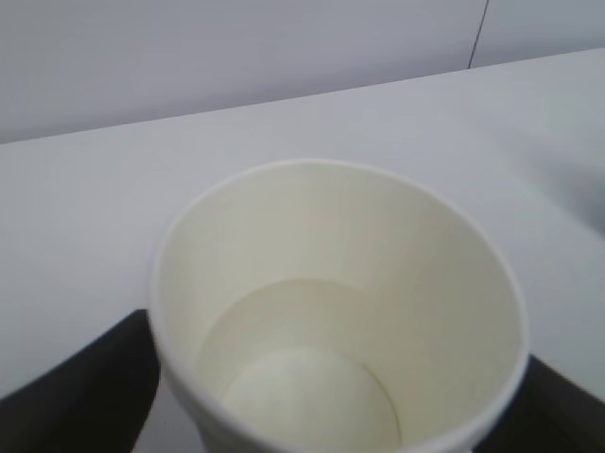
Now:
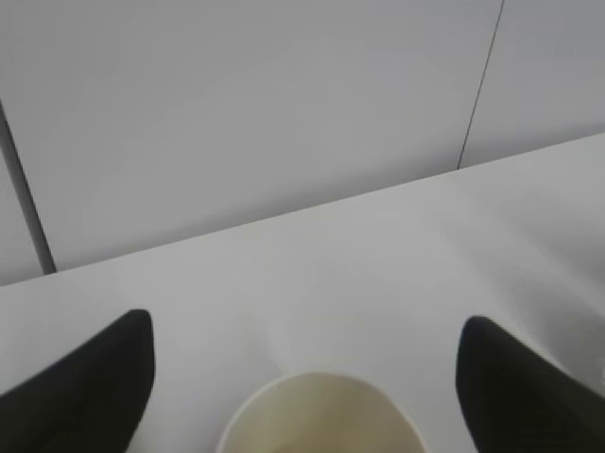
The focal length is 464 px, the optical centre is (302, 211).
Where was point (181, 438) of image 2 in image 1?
[138, 307]
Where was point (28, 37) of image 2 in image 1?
out of view
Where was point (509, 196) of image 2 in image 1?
[529, 91]
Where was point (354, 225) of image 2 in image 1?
[354, 111]
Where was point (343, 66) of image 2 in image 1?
out of view
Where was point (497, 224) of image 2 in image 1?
[517, 114]
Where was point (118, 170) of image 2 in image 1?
[66, 14]
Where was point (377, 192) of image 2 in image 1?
[379, 84]
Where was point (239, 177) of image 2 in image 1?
[218, 47]
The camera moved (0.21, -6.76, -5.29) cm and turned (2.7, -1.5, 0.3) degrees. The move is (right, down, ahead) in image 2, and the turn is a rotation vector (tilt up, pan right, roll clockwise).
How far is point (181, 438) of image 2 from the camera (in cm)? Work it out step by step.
Match in image 1: (138, 307)
Lens distortion: small
With the camera's turn undone = (138, 307) rotated by (-2.7, 1.5, -0.3) degrees = (150, 330)
Parallax in y = 330 - 438 = -108 px
Pixels from centre = 330 - 211 = 119 px
Depth = (focal length · move down - pixels from centre · move ahead) / parallax = (464 · (-6.76) - 119 · (-5.29)) / (-108) = (-3136.64 - (-629.51)) / (-108) = -2507.13 / (-108) = 23.2 cm
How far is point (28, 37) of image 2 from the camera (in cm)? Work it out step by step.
Match in image 1: out of view, so can't triangulate
Depth by eye ≈ 25.6 cm
